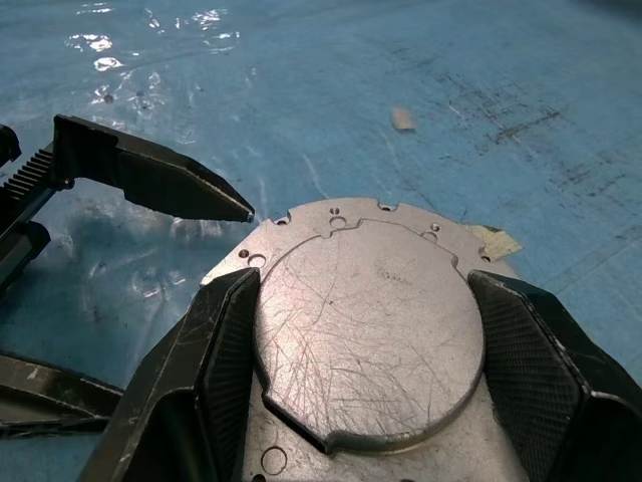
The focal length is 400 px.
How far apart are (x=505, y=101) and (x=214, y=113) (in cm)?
17.1

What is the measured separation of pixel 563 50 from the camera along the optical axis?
28.2cm

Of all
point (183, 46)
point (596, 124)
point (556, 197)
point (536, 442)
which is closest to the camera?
point (536, 442)

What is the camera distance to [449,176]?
0.634ft

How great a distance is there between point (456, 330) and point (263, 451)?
0.049 m

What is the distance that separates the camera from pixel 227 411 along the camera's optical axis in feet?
0.232

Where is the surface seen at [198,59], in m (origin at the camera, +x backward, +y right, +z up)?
(-0.259, -0.079, 0.120)

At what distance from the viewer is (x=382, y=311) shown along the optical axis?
0.093m

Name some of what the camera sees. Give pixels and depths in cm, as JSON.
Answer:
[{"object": "lid", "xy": [371, 332], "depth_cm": 8.9}]

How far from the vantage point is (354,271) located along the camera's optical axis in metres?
0.100

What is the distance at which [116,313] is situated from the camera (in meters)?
0.141

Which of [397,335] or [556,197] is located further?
[556,197]

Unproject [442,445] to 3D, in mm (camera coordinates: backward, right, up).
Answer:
(-77, 25, -40)

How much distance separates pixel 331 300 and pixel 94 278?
0.104 meters

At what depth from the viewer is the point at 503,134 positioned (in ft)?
0.709

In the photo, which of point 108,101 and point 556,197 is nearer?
point 556,197

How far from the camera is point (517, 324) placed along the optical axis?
3.13 inches

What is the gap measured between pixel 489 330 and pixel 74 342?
0.428 ft
